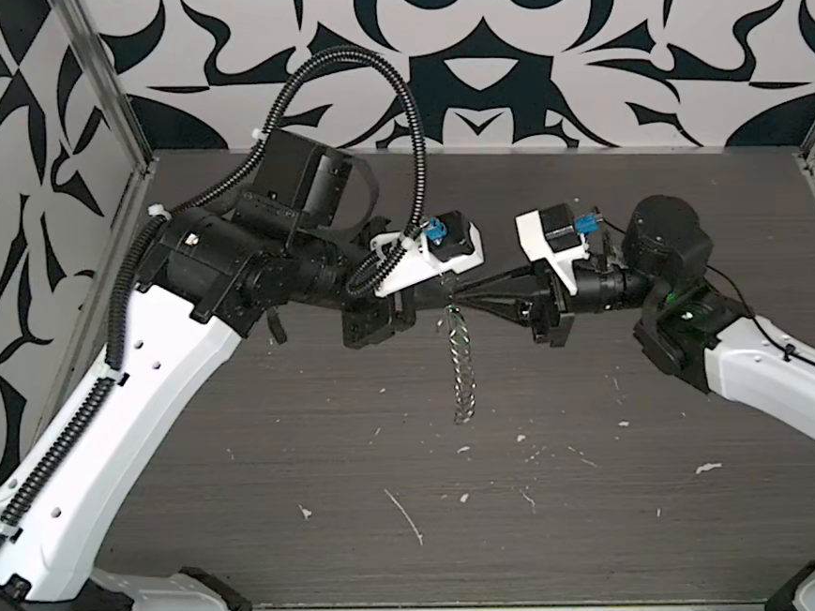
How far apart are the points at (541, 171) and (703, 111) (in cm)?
29.2
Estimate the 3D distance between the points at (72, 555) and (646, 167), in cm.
104.4
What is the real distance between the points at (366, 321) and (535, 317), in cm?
16.5
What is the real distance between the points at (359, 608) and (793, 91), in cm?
102.0
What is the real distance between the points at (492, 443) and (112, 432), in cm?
57.8
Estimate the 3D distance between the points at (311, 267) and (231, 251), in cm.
9.5
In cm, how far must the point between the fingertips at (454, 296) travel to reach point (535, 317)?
7.7
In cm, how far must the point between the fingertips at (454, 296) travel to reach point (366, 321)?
10.8
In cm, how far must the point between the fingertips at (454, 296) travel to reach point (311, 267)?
16.8
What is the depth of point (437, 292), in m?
0.637
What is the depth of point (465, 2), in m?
1.053
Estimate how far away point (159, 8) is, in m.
1.055
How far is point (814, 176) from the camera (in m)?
1.265
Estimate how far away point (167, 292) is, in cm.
45.0
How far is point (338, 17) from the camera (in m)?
1.074
